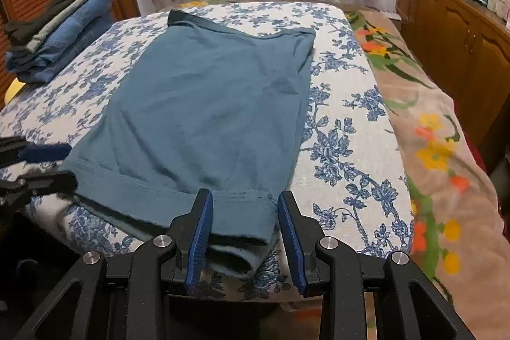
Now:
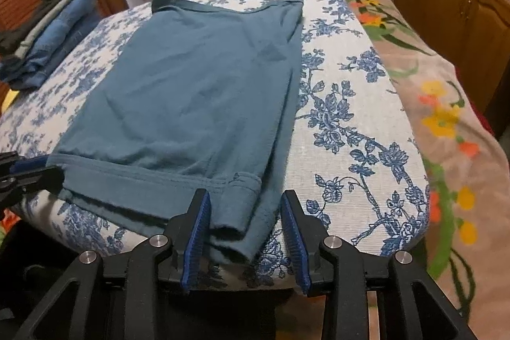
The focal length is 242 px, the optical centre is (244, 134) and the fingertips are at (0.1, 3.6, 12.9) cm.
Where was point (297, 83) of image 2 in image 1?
[303, 116]
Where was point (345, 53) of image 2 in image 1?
[350, 90]
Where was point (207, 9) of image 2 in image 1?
[222, 29]
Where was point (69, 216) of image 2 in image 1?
[76, 219]
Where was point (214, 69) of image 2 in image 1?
[226, 94]
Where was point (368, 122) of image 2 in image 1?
[365, 159]
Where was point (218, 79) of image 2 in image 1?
[230, 105]
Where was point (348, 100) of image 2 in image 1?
[348, 136]
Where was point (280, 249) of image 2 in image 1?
[277, 267]
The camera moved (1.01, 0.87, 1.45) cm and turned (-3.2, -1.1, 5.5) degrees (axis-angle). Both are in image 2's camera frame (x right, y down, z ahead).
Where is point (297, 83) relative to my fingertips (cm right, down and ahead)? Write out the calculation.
Match in image 1: (303, 116)
Lens distortion: too large to triangulate
Depth ≈ 18.1 cm
Right of the camera = (x - centre x) * depth / focal length = (297 - 244) * 18.1 / 242 = 4.0 cm
Down from the camera = (y - centre y) * depth / focal length = (83 - 134) * 18.1 / 242 = -3.8 cm
Offset = (right, down, depth) - fingertips = (4.0, -3.8, 18.1) - (0.1, 3.6, 12.9) = (3.9, -7.4, 5.2) cm
Is that point where the fingertips would close? no
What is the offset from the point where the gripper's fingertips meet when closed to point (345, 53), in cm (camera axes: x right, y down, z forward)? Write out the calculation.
Match in image 1: (350, 90)
Lens distortion: too large to triangulate
Depth ≈ 20.2 cm
Right of the camera ≈ 9.3 cm
Down from the camera ≈ -7.5 cm
Offset = (right, down, depth) - fingertips = (9.3, -7.5, 20.2) - (0.1, 3.6, 12.9) = (9.2, -11.1, 7.3) cm
Is that point where the fingertips would close? no
